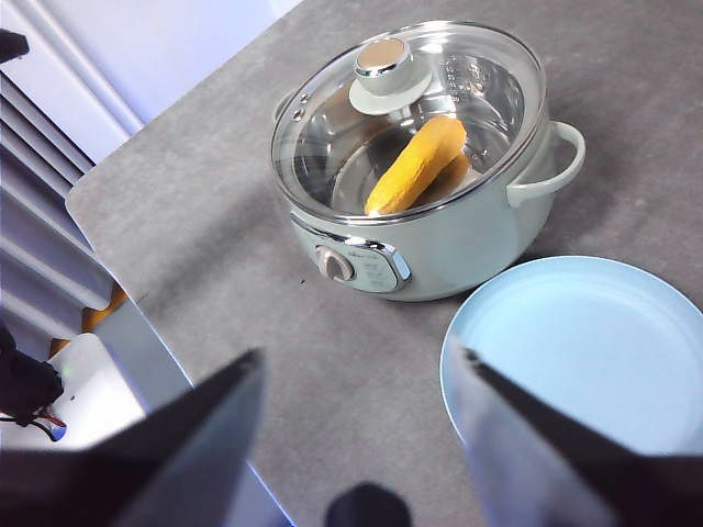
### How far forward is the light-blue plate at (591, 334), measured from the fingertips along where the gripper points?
9 in

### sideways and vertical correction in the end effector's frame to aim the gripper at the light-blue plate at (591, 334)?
Right 7 in; down 5 in

